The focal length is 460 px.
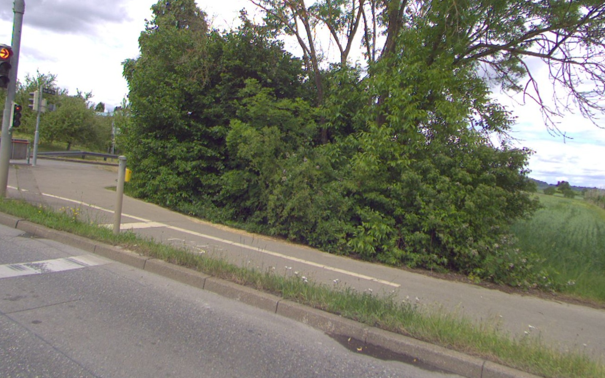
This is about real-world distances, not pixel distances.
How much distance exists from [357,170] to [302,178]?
1270mm

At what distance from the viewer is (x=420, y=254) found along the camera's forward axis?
10389 mm

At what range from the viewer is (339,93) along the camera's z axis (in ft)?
37.4

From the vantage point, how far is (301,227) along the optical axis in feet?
34.8

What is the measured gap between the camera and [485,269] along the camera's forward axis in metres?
9.89

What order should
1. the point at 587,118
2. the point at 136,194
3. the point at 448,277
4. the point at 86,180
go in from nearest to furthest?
the point at 448,277, the point at 587,118, the point at 136,194, the point at 86,180

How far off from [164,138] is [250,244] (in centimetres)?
656

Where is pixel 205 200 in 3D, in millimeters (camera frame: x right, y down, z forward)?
(-2841, 316, 13407)

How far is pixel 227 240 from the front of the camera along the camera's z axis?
380 inches

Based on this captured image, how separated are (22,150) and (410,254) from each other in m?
18.5

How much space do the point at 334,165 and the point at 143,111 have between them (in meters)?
6.26

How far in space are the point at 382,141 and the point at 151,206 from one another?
669 cm

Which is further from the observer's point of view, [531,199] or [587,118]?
[587,118]

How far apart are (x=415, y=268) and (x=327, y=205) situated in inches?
91.5

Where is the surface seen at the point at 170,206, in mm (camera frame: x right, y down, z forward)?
(-3877, 489, 13284)

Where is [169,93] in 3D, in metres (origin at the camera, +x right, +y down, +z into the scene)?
(-3.95, -2.72, 13.35)

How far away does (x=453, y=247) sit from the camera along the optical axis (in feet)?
32.9

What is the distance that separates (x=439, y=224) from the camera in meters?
9.81

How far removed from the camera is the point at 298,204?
10325 millimetres

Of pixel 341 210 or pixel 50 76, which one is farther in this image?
pixel 50 76

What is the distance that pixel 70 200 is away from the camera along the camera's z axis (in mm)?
11430

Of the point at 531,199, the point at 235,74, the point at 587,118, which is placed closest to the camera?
the point at 531,199

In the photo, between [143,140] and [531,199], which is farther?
[143,140]
